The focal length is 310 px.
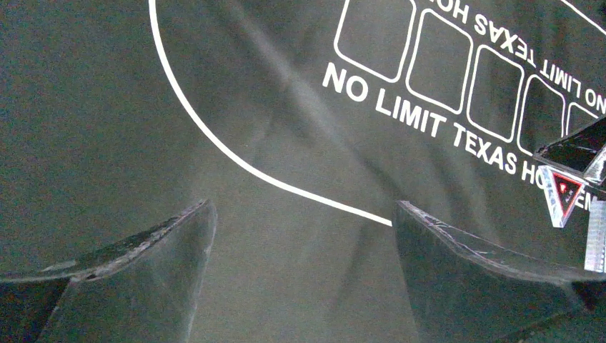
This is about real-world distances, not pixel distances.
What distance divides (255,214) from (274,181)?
0.03m

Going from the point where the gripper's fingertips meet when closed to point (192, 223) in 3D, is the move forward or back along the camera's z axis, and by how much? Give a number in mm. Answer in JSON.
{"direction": "back", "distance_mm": 27}

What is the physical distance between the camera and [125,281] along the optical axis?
3.03 inches

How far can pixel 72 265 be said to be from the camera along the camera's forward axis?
0.256 ft

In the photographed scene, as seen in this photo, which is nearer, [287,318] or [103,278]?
[103,278]

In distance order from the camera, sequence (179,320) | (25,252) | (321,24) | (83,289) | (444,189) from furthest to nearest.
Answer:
(444,189) → (321,24) → (25,252) → (179,320) → (83,289)

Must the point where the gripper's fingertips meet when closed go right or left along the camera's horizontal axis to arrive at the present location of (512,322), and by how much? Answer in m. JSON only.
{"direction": "right", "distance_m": 0.045}

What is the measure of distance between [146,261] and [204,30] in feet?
0.64

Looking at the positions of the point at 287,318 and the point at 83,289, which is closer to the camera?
the point at 83,289

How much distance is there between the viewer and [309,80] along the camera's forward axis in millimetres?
253

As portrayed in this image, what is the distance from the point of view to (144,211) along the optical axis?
0.20 meters

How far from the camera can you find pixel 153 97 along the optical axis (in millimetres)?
211

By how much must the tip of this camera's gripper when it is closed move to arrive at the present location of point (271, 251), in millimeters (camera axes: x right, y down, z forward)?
(-23, 42, 82)

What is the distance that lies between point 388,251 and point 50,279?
24.6 cm

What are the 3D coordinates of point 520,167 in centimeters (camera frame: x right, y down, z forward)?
(23.7, -0.5, 33.6)

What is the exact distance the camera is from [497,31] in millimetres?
341

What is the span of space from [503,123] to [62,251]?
0.41 m

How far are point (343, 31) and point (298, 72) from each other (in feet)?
0.20

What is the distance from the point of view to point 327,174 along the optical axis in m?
0.25

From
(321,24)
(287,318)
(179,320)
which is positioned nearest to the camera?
(179,320)

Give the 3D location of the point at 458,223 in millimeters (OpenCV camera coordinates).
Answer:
(149, 50, 298)

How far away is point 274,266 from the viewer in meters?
0.23

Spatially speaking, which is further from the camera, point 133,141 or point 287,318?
point 287,318

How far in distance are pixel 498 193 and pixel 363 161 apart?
166 mm

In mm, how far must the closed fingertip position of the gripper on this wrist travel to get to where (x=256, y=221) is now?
89

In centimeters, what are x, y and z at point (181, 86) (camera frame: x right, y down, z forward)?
(-8.8, -6.1, 21.8)

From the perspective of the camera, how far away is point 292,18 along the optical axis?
0.25 metres
